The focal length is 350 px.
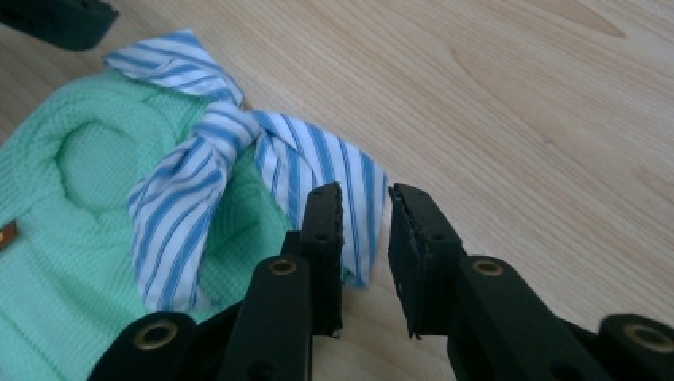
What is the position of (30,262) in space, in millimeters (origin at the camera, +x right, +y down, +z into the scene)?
(-129, 31, 145)

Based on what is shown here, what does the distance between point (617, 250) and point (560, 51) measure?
8.7 centimetres

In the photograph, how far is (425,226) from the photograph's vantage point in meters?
0.08

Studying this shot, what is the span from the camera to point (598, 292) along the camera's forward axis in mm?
127

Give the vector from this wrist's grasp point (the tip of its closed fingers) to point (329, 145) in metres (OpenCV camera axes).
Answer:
(-0.011, -0.022, 0.009)

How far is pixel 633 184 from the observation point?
0.14 m

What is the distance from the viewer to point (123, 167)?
152 mm

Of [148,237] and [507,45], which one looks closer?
[148,237]

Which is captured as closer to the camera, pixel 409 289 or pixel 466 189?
pixel 409 289

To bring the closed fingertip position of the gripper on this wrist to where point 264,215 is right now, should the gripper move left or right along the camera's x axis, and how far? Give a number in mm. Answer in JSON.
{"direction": "left", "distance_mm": 36}

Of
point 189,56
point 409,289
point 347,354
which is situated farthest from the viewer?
point 189,56

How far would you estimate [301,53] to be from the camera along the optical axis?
6.41 inches

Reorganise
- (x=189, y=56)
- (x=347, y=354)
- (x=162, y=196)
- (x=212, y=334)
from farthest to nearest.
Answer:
1. (x=189, y=56)
2. (x=347, y=354)
3. (x=162, y=196)
4. (x=212, y=334)

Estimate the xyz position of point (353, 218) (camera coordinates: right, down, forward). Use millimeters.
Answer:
(6, 9, 111)

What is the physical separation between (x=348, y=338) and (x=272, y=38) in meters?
0.14

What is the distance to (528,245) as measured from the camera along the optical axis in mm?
133

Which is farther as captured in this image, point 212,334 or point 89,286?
point 89,286

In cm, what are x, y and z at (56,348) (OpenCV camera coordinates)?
(-11.1, 6.3, 13.6)

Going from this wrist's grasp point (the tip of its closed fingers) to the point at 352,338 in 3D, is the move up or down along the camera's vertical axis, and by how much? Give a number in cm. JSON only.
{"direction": "down", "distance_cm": 5.0}

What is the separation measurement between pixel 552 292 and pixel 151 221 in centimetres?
14.1

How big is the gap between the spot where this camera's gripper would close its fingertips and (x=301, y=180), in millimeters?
27

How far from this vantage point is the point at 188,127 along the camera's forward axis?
0.451 feet

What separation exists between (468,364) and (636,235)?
11.2 cm

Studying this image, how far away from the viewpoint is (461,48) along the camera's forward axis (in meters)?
0.16

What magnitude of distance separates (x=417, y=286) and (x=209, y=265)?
77 mm

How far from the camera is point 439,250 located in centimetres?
7.4

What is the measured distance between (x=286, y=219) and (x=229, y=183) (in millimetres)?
26
